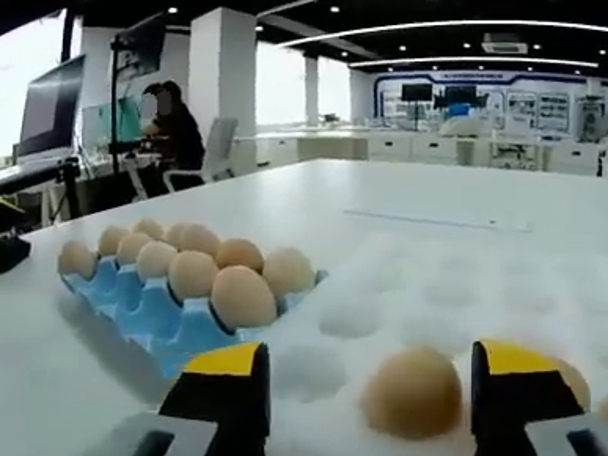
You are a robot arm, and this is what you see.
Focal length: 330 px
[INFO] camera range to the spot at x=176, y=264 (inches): 9.1
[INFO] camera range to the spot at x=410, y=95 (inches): 205.3
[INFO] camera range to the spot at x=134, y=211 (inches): 25.0
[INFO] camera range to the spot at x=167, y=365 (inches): 6.4
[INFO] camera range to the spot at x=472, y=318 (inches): 7.0
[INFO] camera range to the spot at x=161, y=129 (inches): 93.3
